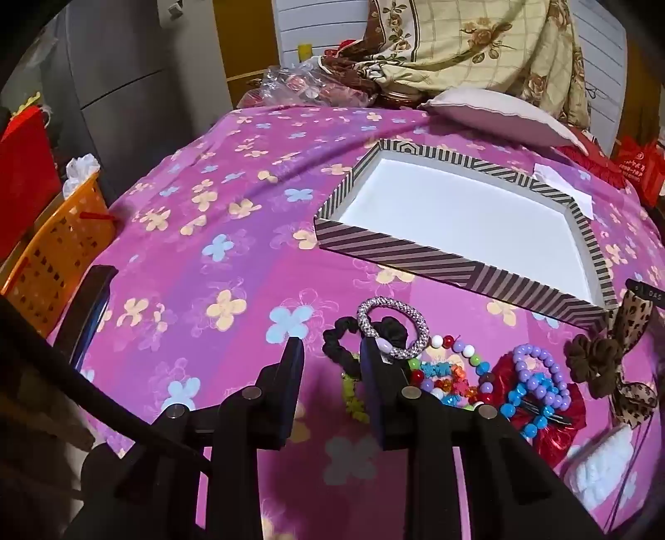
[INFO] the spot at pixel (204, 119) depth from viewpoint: 126 cm
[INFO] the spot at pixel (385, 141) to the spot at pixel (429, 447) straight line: 40 cm
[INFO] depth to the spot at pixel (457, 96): 40 cm
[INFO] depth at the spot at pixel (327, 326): 20 cm
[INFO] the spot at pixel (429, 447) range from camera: 5 cm
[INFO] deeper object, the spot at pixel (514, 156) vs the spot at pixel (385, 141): the spot at pixel (514, 156)
